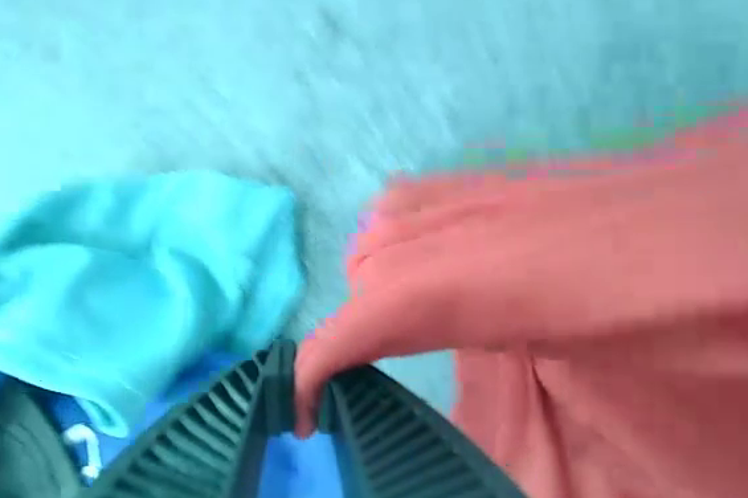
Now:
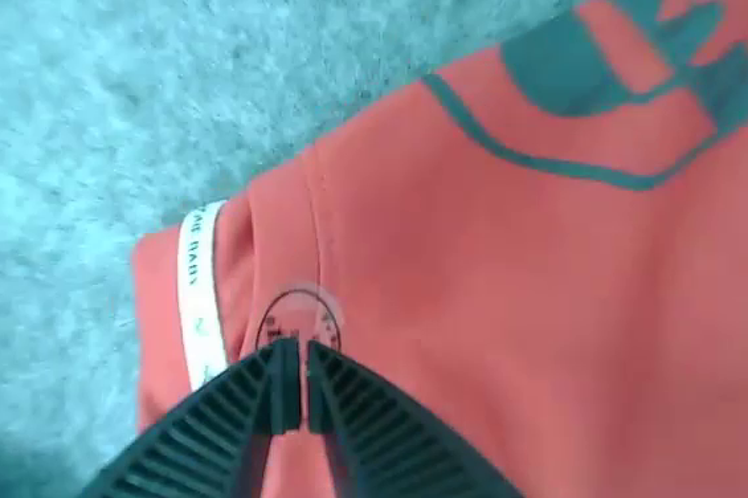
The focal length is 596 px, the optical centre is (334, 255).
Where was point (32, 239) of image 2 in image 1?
[364, 205]
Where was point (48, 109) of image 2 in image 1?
[398, 122]
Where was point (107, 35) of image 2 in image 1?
[452, 79]
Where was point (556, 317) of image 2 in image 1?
out of view
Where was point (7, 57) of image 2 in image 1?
[378, 86]
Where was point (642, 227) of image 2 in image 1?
out of view
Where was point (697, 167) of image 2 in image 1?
out of view
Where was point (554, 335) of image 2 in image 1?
out of view
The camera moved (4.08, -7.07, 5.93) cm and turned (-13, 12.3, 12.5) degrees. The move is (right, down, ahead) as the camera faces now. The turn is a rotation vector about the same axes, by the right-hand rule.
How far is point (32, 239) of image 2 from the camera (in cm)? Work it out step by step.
Match in image 1: (364, 205)
Lens distortion: small
Corrected for the turn = (364, 205) rotated by (13, -12.3, -12.5) degrees = (206, 71)
Shift in x = 206 − 32 = 174 px
Pixels from centre = 206 − 334 = -128 px
Depth = (focal length × move right − pixels from centre × move ahead) ÷ shift = (596 × 4.08 − (-128) × 5.93) ÷ 174 = (2431.68 − (-759.04)) ÷ 174 = 3190.72 ÷ 174 = 18.3 cm
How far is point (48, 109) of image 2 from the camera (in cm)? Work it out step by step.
Match in image 1: (398, 122)
Lens distortion: small
Corrected for the turn = (398, 122) rotated by (13, -12.3, -12.5) degrees = (221, -28)
Shift in x = 221 − 48 = 173 px
Pixels from centre = 221 − 334 = -113 px
Depth = (focal length × move right − pixels from centre × move ahead) ÷ shift = (596 × 4.08 − (-113) × 5.93) ÷ 173 = (2431.68 − (-670.09)) ÷ 173 = 3101.77 ÷ 173 = 17.9 cm
